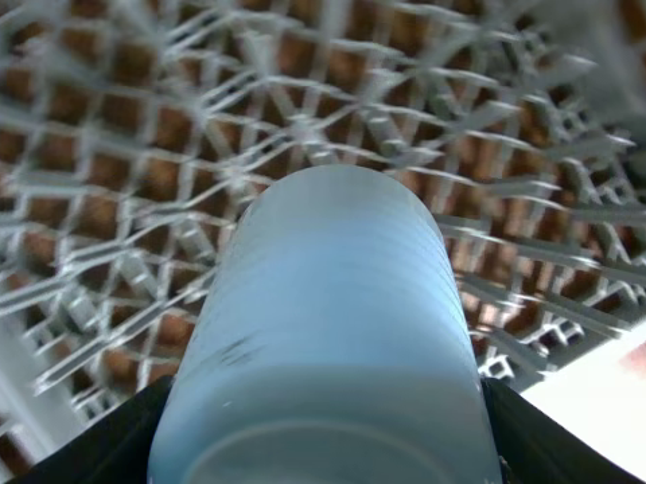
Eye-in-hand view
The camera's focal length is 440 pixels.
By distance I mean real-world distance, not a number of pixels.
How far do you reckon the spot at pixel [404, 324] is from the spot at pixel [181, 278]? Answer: 29.3 centimeters.
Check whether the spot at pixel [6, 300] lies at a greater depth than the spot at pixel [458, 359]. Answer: Yes.
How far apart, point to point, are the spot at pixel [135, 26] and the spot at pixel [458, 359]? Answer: 33.9 centimeters.
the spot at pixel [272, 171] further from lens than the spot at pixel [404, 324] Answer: Yes.
